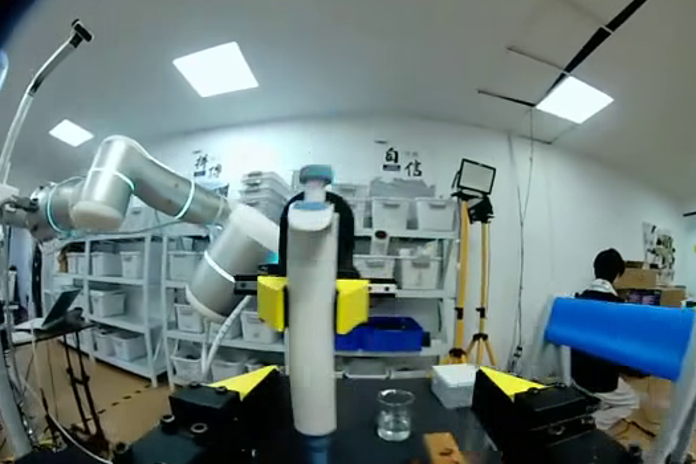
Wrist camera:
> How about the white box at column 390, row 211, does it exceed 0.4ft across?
yes
